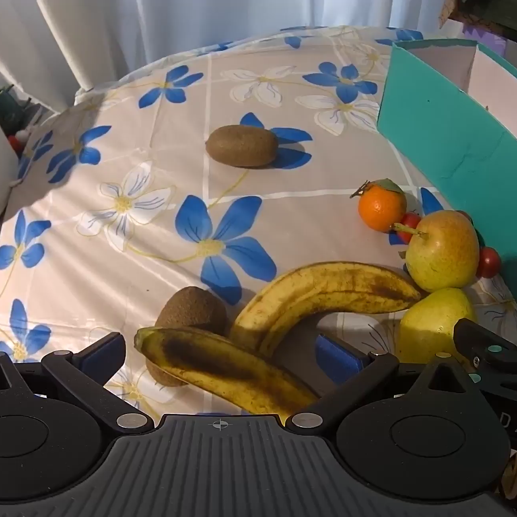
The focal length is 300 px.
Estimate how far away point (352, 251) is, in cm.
22.4
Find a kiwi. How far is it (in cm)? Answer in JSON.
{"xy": [237, 146], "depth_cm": 25.1}
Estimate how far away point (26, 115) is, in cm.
45.2
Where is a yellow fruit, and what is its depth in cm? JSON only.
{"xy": [199, 358], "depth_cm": 15.4}
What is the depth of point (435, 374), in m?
0.07
